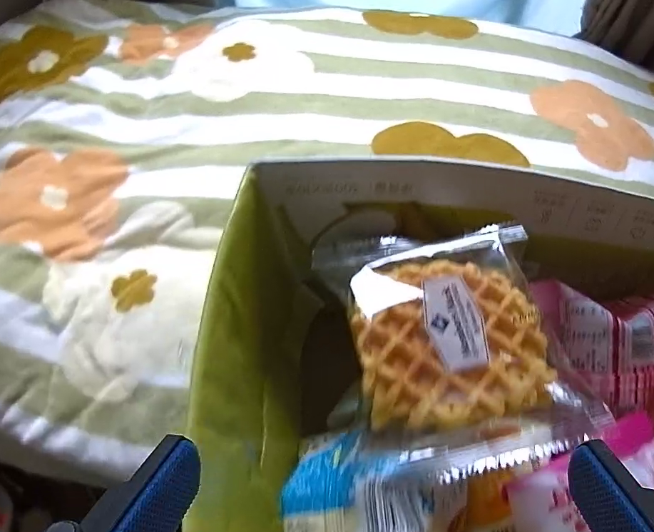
> which one is more distant pixel <118, 71> or pixel <215, 27>
A. pixel <118, 71>
B. pixel <215, 27>
B. pixel <215, 27>
> I need to know: is pixel <578, 182> over 100 millimeters from the camera?
A. Yes
B. No
A. Yes
> quick check: pixel <314, 15> or pixel <90, 432> closer to cam?
A. pixel <90, 432>
B. pixel <314, 15>
A. pixel <90, 432>
> dist pixel <215, 27> to pixel <578, 182>?
A. 529 millimeters
B. 1709 millimeters
C. 951 millimeters
D. 3070 millimeters
C. 951 millimeters
> distance from camera to pixel <218, 312>?
A. 342 millimeters
B. 170 millimeters
B. 170 millimeters
> What is the distance between the camera and pixel <171, 182>?
A. 1174 millimeters
B. 624 millimeters
B. 624 millimeters
